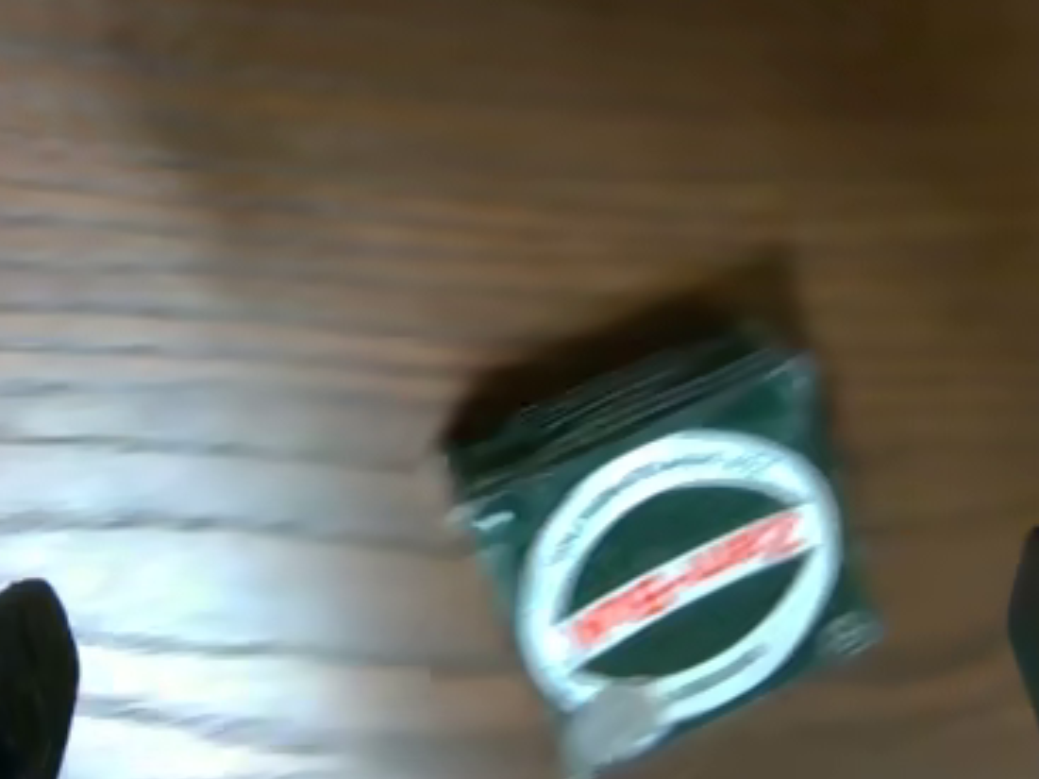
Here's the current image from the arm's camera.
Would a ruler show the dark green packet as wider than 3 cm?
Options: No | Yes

Yes

